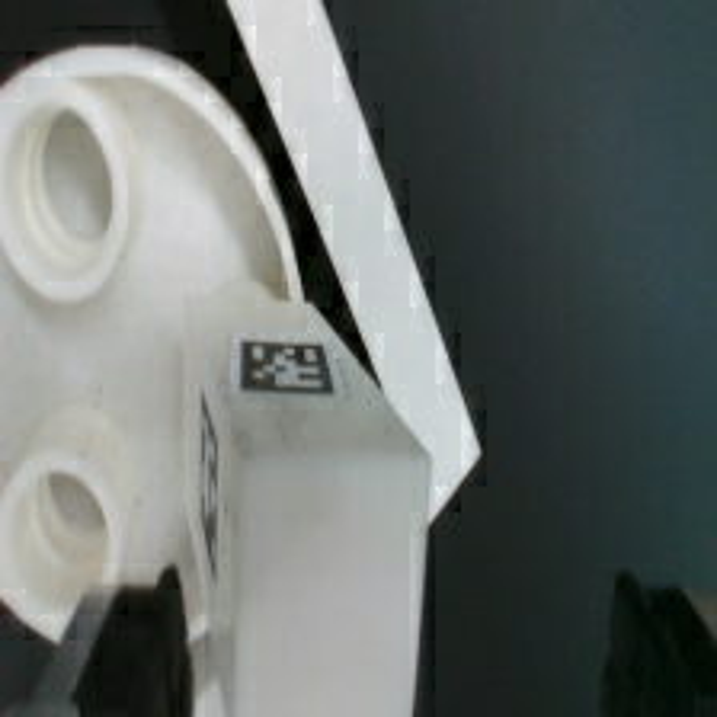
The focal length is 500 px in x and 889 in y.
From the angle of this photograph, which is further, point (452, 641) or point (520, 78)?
point (452, 641)

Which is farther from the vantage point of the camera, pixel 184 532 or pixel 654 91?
pixel 654 91

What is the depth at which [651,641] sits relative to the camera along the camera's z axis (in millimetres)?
76

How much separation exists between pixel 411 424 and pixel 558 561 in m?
0.097

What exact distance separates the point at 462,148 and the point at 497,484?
0.255ft

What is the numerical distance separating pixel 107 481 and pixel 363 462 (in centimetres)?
9.5

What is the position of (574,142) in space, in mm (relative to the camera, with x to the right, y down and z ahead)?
(78, -44, 188)

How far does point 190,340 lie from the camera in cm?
14.0

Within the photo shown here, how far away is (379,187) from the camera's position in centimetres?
14.6

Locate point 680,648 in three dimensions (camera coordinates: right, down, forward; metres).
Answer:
(0.045, 0.024, 0.073)

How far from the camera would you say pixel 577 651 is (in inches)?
8.97

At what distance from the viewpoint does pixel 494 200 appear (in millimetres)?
185

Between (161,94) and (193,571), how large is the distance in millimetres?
88

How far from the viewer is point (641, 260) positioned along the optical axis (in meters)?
0.202

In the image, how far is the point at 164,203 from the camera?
0.154 meters

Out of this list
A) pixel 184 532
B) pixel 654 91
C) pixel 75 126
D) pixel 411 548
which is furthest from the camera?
pixel 654 91

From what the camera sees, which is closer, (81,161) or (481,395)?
(81,161)

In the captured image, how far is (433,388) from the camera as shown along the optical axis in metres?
0.160

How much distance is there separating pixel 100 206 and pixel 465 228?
0.394 ft

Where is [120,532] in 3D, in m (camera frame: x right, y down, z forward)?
(-0.072, 0.030, 0.150)

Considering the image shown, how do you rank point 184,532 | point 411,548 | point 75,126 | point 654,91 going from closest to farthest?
1. point 411,548
2. point 75,126
3. point 184,532
4. point 654,91

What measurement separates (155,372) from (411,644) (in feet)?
0.339

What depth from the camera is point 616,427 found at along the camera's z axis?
0.213 metres
